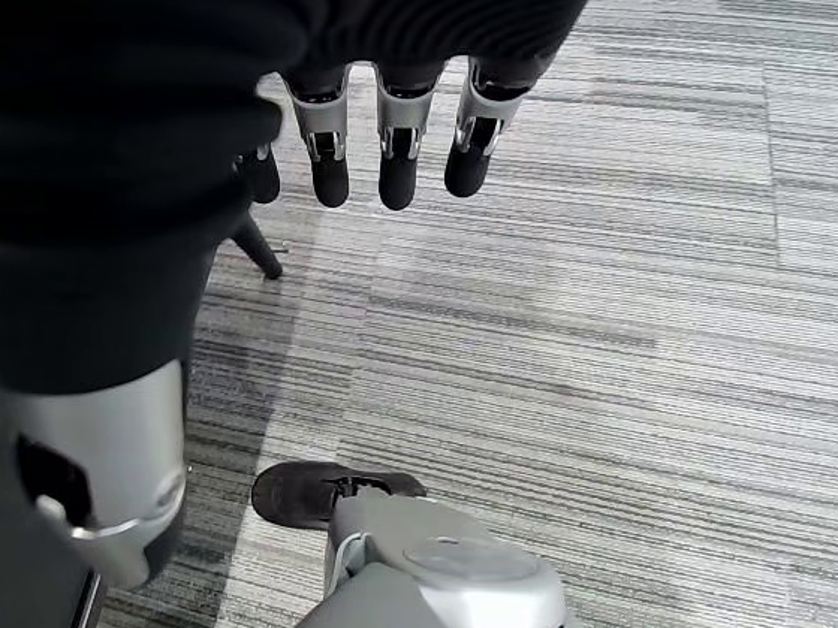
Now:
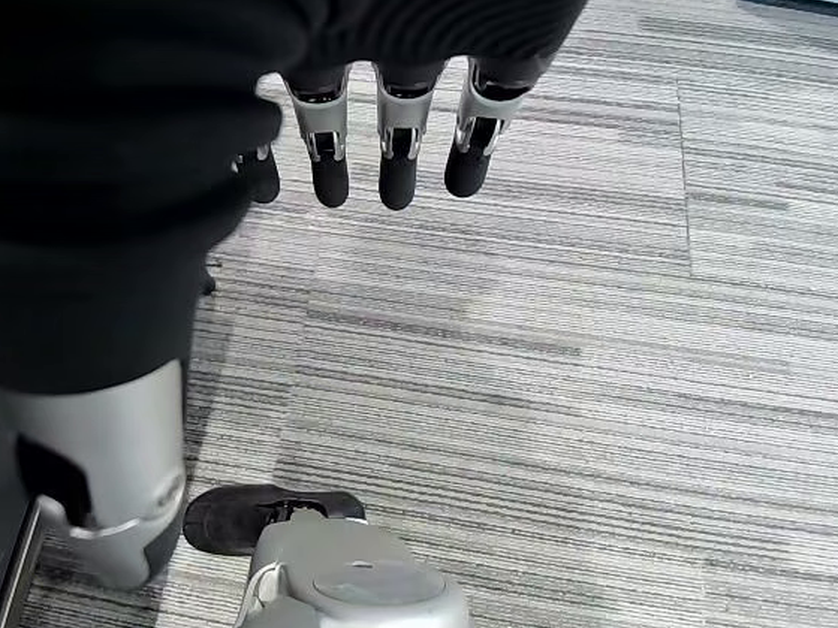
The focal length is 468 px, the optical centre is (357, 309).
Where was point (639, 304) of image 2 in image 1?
[721, 295]
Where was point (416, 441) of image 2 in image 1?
[479, 429]
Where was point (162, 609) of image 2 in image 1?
[231, 575]
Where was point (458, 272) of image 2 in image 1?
[524, 260]
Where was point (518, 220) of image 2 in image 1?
[588, 207]
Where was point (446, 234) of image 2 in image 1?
[512, 221]
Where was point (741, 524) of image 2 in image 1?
[832, 530]
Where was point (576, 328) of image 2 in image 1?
[652, 319]
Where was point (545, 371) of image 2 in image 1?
[617, 363]
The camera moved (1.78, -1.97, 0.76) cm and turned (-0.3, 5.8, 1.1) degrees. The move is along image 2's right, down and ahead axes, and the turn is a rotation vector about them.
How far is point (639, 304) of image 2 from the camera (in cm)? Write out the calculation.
Same point in image 1: (721, 295)
Lens distortion: small
Corrected for the turn = (721, 295) rotated by (0.3, -5.8, -1.1) degrees = (650, 288)
Parallax in y = 288 - 304 = -16 px
Pixels from centre = 288 - 309 = -21 px
Depth = (focal length * move down - pixels from centre * move ahead) / parallax = (468 * (-1.97) - (-21) * 0.76) / (-16) = (-921.96 - (-15.96)) / (-16) = -906 / (-16) = 56.6 cm
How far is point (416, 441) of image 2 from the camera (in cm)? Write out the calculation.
Same point in image 1: (479, 429)
Lens distortion: small
Corrected for the turn = (479, 429) rotated by (0.3, -5.8, -1.1) degrees = (432, 422)
Parallax in y = 422 - 441 = -19 px
Pixels from centre = 422 - 309 = 113 px
Depth = (focal length * move down - pixels from centre * move ahead) / parallax = (468 * (-1.97) - 113 * 0.76) / (-19) = (-921.96 - 85.88) / (-19) = -1007.84 / (-19) = 53.0 cm
